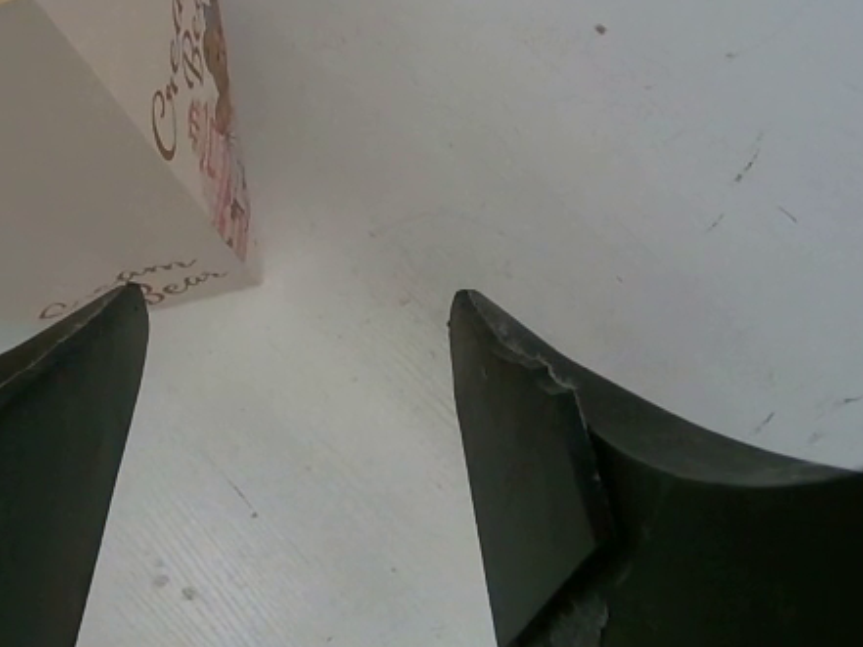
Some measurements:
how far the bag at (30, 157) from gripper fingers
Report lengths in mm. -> roughly 107 mm
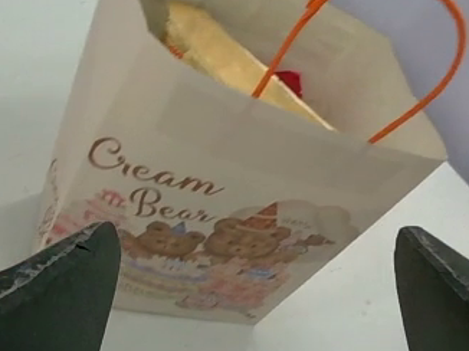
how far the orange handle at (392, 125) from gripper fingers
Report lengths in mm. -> roughly 247 mm
